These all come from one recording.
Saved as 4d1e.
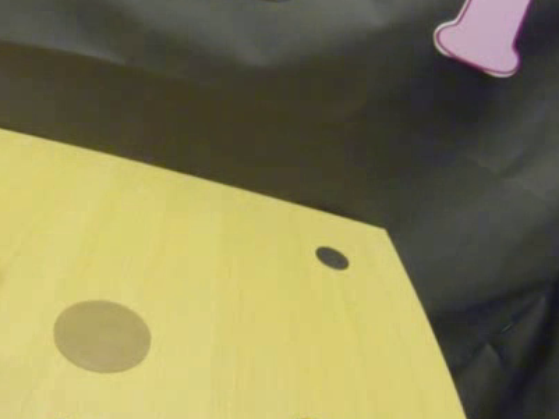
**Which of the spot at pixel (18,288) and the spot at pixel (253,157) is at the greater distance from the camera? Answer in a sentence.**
The spot at pixel (253,157) is more distant.

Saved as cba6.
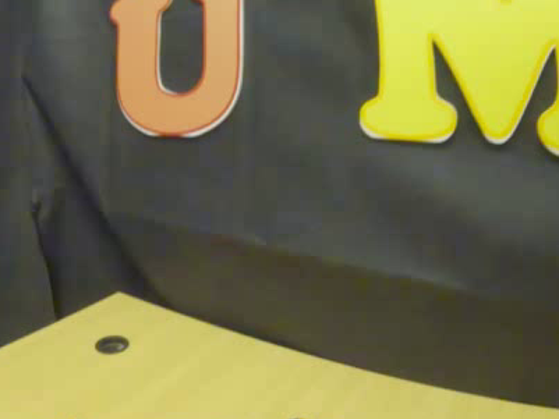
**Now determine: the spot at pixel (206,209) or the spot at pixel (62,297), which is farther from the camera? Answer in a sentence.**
The spot at pixel (62,297) is the farther one.

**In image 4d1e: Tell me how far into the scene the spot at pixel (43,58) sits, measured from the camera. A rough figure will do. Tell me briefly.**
Maybe 63 centimeters.

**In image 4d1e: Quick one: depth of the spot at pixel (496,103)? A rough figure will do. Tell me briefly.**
About 70 centimeters from the camera.

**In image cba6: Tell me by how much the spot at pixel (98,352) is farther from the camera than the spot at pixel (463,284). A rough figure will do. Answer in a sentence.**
The gap is 11 centimeters.

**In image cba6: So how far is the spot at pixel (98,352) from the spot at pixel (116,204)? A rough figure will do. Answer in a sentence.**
It comes to 31 centimeters.

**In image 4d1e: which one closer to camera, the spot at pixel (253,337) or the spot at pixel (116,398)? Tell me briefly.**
The spot at pixel (116,398), it seems.

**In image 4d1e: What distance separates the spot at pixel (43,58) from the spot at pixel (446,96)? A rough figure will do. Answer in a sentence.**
The distance is about 67 centimeters.

